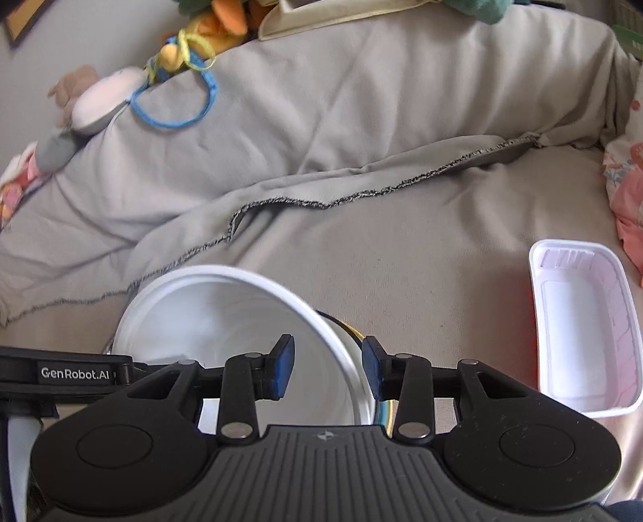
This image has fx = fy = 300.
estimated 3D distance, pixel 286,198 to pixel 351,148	15 centimetres
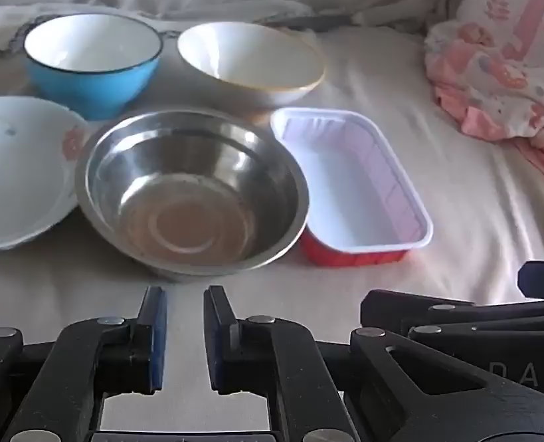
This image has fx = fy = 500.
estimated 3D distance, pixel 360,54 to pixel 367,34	11 centimetres
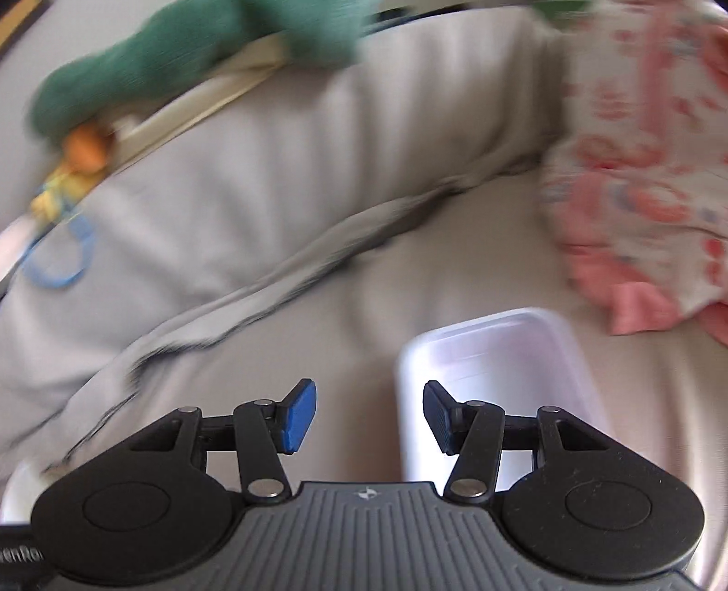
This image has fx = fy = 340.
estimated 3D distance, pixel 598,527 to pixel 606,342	24 centimetres
